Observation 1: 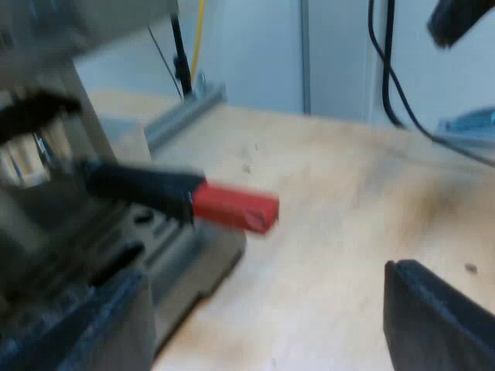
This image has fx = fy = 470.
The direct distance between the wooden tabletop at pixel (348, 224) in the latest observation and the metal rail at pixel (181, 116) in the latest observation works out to 30.6 cm.
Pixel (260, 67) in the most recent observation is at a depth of 128.8 cm.
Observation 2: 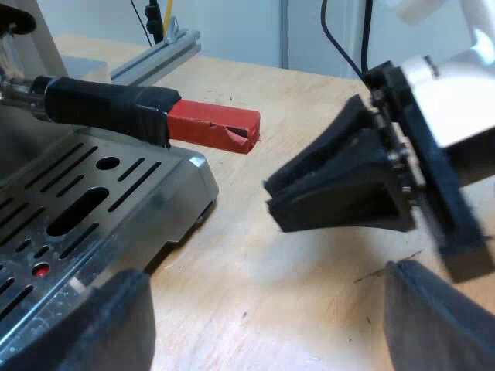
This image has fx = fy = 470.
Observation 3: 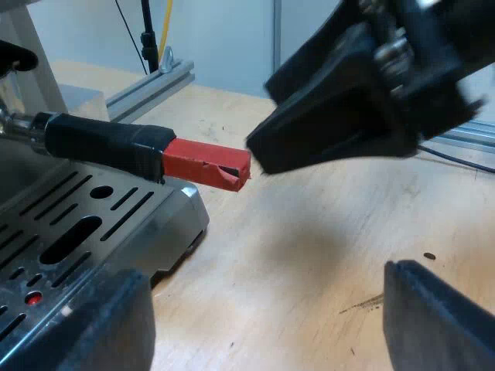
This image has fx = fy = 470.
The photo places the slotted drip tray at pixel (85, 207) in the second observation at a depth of 34.9 cm.
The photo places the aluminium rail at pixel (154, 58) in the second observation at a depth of 63.0 cm.
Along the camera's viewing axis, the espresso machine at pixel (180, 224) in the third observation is 38.3 cm out.
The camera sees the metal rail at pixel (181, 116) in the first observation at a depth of 65.8 cm.
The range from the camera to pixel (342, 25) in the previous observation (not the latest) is 119.5 cm.
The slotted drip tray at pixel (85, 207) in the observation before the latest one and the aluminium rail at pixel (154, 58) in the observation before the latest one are 34.2 cm apart.
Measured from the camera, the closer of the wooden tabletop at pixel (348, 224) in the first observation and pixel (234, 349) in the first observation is pixel (234, 349) in the first observation.
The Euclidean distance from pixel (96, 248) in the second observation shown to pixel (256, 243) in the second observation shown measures 13.0 cm.
